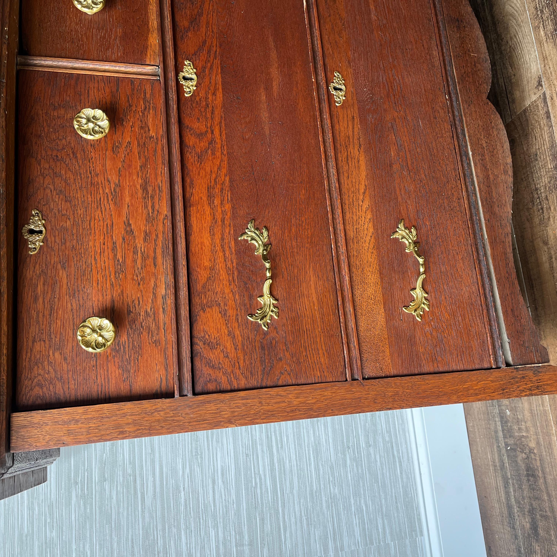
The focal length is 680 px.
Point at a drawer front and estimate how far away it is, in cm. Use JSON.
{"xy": [92, 243], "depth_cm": 82.3}
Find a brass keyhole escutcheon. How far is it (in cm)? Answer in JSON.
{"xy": [34, 232], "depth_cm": 80.8}
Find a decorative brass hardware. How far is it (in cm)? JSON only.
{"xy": [267, 297], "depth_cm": 87.1}
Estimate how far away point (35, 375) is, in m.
0.78
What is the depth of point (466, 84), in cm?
104.6
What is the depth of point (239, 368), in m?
0.85
